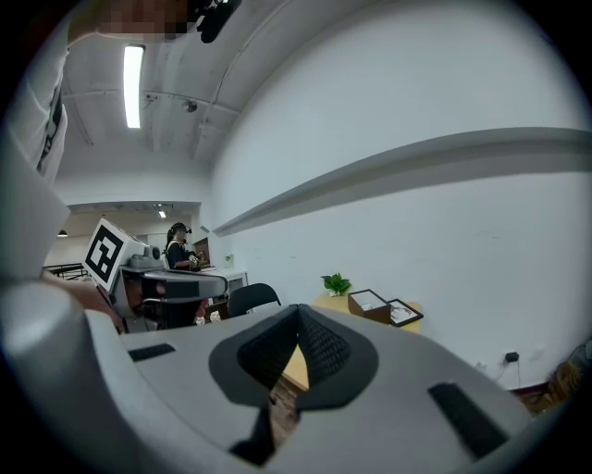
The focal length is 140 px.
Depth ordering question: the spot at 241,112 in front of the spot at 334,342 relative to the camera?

No.

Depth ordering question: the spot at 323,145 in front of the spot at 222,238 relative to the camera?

Yes.

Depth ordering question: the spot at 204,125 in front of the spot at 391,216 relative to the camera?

No.

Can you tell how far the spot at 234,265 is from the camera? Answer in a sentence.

It's 2.38 m away.

